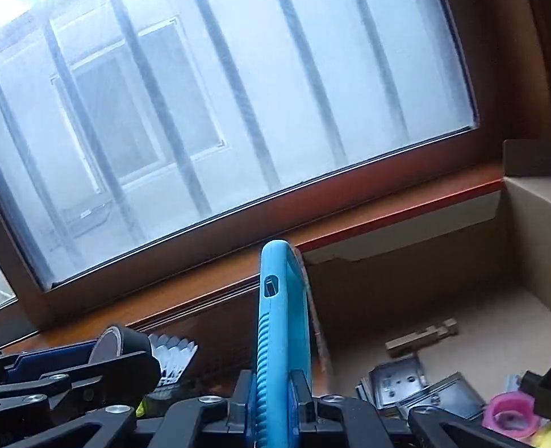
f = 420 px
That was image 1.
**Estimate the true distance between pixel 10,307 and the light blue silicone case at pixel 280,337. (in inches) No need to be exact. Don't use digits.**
Twenty-three inches

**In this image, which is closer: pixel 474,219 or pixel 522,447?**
Pixel 522,447

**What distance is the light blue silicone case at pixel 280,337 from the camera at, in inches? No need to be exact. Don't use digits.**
Five inches

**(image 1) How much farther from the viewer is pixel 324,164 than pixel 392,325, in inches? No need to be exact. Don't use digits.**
Nine inches

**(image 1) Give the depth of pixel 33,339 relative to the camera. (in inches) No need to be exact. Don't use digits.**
Twenty inches

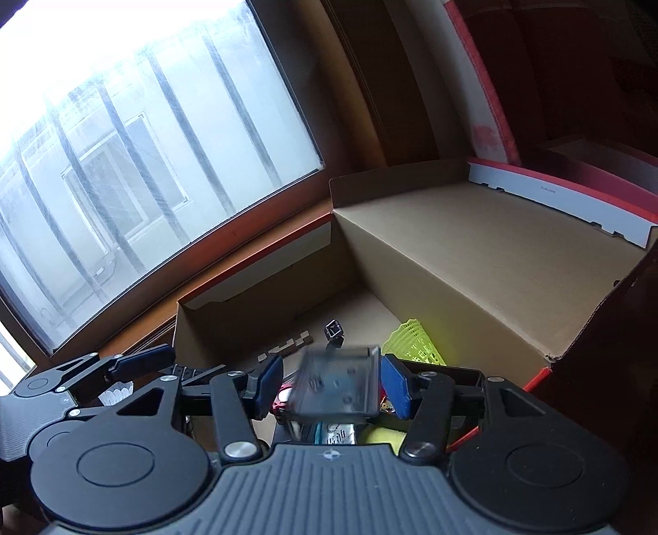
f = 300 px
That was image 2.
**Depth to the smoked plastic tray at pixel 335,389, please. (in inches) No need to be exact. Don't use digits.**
Five inches

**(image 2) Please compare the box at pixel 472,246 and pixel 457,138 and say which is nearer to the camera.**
The box at pixel 472,246

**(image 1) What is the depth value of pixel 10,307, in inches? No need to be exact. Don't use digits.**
Twenty-one inches

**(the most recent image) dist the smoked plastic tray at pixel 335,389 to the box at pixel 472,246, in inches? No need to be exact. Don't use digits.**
Seven inches

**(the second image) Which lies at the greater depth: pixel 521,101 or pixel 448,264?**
Pixel 521,101

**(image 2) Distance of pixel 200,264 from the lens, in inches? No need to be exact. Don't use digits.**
Nineteen inches

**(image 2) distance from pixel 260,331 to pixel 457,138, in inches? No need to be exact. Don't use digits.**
Eighteen inches

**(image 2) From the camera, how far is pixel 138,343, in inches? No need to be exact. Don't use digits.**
Fifteen inches

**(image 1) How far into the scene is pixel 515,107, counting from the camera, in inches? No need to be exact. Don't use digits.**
Twenty inches

